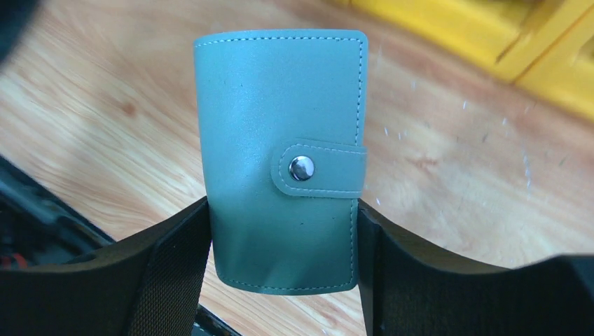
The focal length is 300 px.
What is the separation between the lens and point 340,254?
122 mm

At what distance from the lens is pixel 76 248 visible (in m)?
0.290

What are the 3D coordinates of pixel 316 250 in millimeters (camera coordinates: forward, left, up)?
(120, -9, -34)

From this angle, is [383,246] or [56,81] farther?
[56,81]

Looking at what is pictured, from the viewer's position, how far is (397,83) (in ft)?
0.756

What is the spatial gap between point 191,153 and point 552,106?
279mm

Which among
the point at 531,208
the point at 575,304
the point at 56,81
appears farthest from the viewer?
the point at 56,81

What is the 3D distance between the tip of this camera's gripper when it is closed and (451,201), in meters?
0.143

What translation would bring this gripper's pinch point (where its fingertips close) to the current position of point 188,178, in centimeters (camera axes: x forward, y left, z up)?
(11.8, 8.8, 0.9)

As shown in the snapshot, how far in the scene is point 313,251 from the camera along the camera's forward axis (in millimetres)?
120

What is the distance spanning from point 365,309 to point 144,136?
244 mm

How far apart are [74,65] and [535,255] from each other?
42.6cm

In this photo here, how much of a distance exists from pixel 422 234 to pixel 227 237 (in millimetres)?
163

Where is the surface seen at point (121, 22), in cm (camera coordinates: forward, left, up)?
(28.1, 16.2, 13.5)

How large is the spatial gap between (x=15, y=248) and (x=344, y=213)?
1.139 feet

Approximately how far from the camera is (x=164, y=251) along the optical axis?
0.092m

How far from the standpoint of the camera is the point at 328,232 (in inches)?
4.73

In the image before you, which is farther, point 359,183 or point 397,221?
point 397,221

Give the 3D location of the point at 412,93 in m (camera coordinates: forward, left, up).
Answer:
(0.228, -0.090, 0.055)

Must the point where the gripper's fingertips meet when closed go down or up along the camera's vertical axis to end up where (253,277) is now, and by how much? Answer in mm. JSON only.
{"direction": "down", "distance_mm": 26}

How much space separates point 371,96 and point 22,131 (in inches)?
13.65

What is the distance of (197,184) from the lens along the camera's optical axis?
0.265 meters

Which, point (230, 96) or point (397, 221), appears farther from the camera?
point (397, 221)

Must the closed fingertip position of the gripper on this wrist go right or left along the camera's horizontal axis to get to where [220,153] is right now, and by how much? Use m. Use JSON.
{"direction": "left", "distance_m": 0.024}

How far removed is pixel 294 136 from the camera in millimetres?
117

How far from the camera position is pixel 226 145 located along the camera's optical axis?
0.399 feet

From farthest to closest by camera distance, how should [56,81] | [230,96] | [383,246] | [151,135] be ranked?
[56,81] → [151,135] → [230,96] → [383,246]
